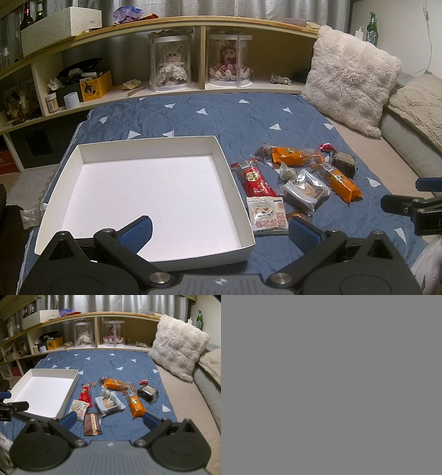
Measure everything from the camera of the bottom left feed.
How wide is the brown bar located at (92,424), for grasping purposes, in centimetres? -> 4.9
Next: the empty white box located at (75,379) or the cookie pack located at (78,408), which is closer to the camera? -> cookie pack
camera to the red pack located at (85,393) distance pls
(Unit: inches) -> 15.0
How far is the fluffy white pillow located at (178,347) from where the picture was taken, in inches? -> 18.3
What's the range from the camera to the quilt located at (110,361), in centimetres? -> 60.0
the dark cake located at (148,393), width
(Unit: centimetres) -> 8.1
